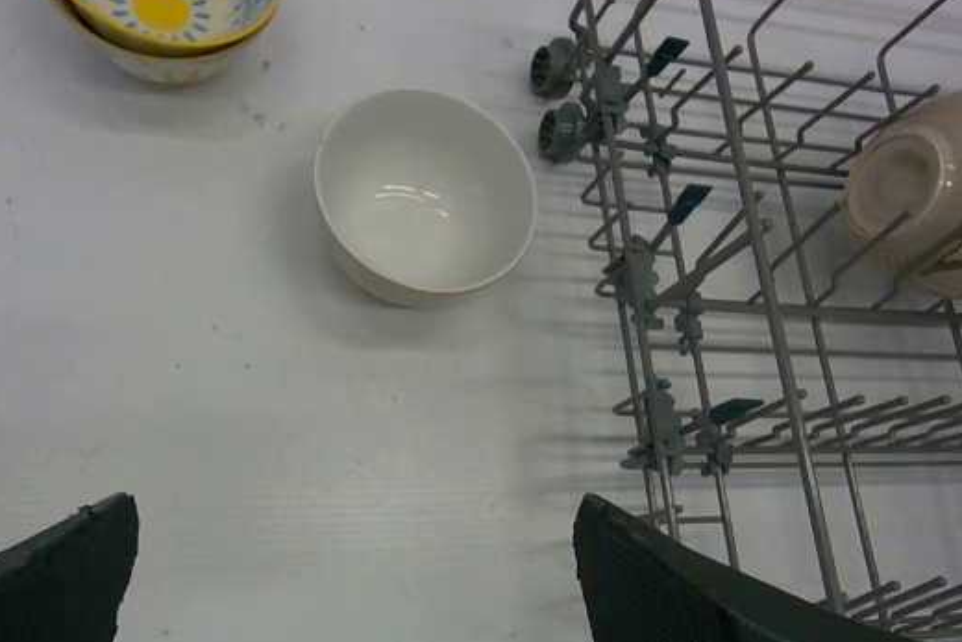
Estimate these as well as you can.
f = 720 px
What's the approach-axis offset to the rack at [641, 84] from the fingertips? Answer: 29.3 centimeters.
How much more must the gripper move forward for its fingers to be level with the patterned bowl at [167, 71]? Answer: 29.7 centimeters.
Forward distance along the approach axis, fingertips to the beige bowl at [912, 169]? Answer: 28.1 centimeters.
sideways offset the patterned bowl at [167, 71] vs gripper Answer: Left: 10.2 centimeters.
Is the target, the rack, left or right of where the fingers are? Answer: Right.
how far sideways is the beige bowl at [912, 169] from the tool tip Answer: Right: 29.7 centimeters.
